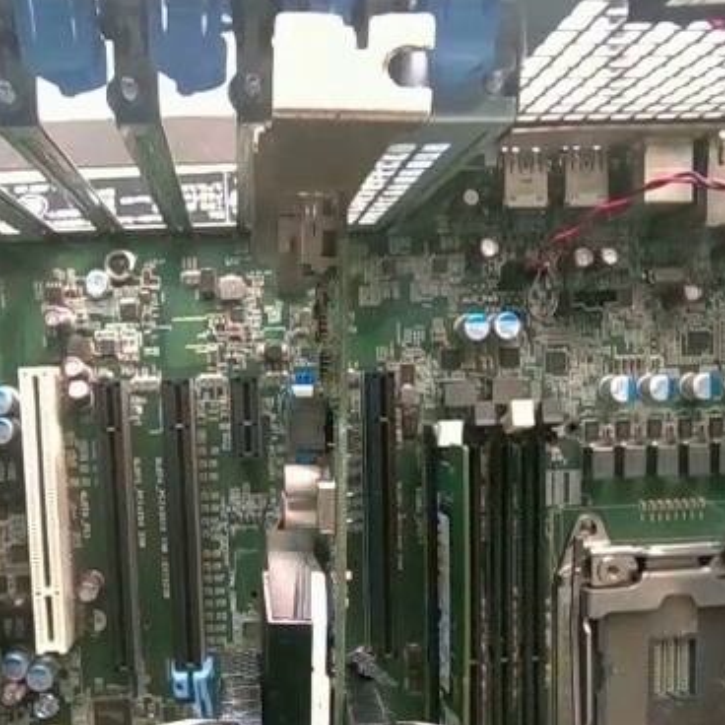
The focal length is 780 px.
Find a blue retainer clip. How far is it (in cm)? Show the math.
Pixel: (60, 20)
Edge pixels: (22, 41), (97, 26)
Size in pixels = √((97 − 22)² + (41 − 26)²) = 76 px
Actual size ≈ 1.1 cm
Distance = focal length × actual size / size in pixels = 780 × 1.1 / 76 = 11.3 cm
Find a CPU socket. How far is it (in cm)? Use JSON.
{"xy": [666, 655], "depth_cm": 25.0}
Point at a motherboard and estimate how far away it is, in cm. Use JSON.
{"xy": [580, 345], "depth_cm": 24.3}
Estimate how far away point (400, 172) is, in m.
0.165
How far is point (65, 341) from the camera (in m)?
0.239
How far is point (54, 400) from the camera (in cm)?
22.9
